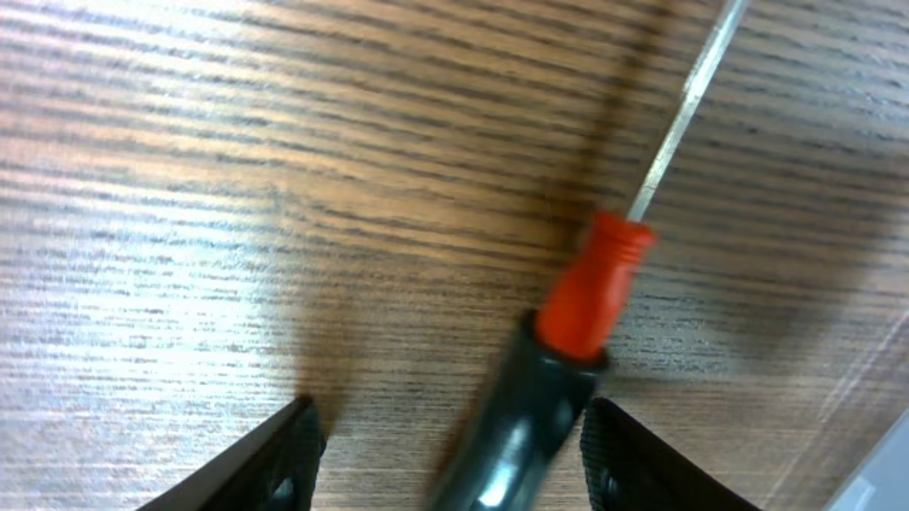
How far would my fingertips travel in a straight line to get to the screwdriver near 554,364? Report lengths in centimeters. Distance from the fingertips to the screwdriver near 554,364: 2.7 centimeters.
